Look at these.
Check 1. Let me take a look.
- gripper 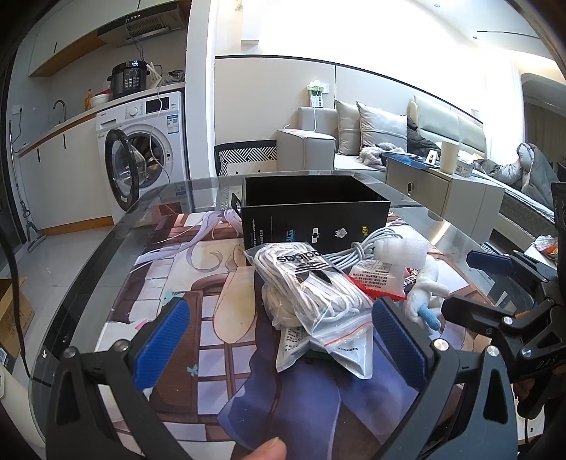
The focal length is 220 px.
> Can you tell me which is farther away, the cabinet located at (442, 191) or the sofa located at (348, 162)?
sofa
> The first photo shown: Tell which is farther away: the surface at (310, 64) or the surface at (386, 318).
surface at (310, 64)
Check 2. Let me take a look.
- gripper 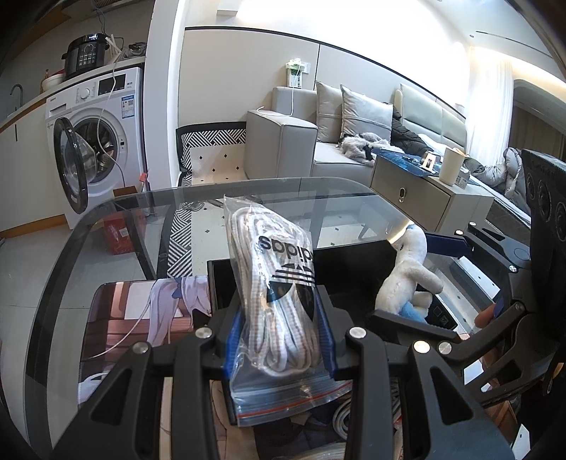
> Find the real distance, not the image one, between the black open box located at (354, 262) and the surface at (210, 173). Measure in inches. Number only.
63.8
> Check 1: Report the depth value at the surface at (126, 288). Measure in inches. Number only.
8.0
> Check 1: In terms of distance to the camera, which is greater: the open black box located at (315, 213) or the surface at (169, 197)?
surface at (169, 197)
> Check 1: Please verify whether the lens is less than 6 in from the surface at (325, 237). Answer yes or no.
no
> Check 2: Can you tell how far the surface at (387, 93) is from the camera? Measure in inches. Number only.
62.5
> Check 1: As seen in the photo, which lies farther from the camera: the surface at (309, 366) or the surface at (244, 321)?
surface at (244, 321)
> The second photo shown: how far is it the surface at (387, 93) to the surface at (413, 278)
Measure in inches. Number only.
88.2
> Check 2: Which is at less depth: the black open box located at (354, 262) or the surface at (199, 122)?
black open box located at (354, 262)
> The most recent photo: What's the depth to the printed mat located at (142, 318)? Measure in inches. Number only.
7.0
